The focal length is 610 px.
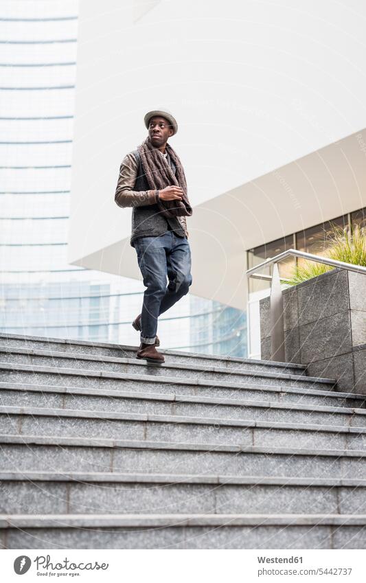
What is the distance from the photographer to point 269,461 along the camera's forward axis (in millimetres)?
3057

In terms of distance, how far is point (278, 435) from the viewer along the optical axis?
3.39 m

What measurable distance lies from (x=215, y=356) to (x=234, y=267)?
9.18 metres

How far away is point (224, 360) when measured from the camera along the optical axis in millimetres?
4543

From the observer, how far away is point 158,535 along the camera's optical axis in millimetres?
2346

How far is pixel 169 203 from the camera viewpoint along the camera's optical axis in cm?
421

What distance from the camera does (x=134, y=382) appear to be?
3.63 metres

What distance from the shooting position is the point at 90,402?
10.7 feet

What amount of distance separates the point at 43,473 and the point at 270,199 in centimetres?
830

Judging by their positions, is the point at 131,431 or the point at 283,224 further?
the point at 283,224

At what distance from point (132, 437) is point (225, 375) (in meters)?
1.24

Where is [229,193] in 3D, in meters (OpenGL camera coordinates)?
(0.77, 1.62, -10.02)

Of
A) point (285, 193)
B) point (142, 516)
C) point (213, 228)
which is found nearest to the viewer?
point (142, 516)

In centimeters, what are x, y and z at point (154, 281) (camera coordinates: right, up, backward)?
(-19, 6, -406)

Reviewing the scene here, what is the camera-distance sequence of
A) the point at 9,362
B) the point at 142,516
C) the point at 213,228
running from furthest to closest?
the point at 213,228 → the point at 9,362 → the point at 142,516

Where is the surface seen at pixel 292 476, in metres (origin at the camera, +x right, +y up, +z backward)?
(0.55, -0.94, -3.08)

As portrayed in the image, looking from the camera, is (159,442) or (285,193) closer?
(159,442)

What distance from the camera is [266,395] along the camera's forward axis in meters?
4.01

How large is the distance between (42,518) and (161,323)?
26564mm

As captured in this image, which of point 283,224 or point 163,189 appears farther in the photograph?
point 283,224

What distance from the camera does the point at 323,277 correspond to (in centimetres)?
510

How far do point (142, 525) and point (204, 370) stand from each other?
186 cm

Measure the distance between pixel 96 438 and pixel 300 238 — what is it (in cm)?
931
